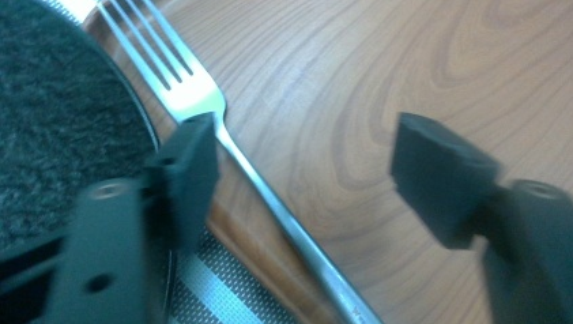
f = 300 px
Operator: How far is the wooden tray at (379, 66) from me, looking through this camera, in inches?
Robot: 5.6 in
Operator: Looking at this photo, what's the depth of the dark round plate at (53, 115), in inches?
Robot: 4.3 in
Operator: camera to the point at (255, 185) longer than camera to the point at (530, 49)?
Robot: nope
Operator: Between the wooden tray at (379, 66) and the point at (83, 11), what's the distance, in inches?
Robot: 5.1 in
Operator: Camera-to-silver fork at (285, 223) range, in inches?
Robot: 4.9 in
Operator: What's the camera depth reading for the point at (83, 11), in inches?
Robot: 4.6 in
